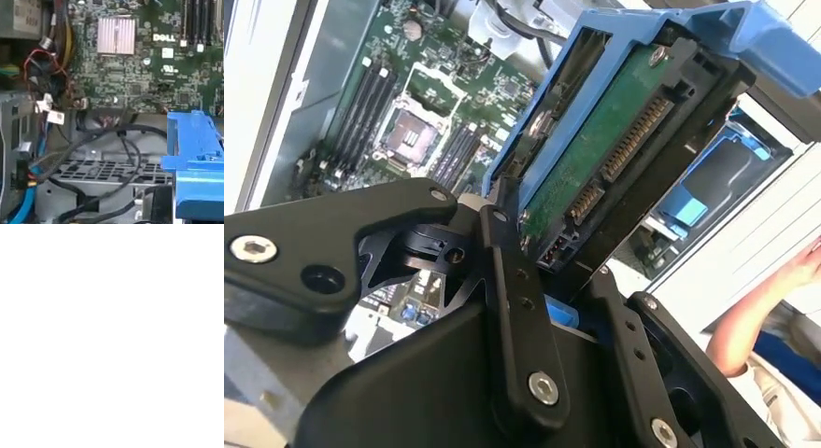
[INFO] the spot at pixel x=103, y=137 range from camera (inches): 20.7
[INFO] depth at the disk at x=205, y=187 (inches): 4.6
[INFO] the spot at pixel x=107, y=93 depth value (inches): 19.9
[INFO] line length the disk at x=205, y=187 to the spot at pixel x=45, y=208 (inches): 13.8
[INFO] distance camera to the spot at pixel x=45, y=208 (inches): 17.5
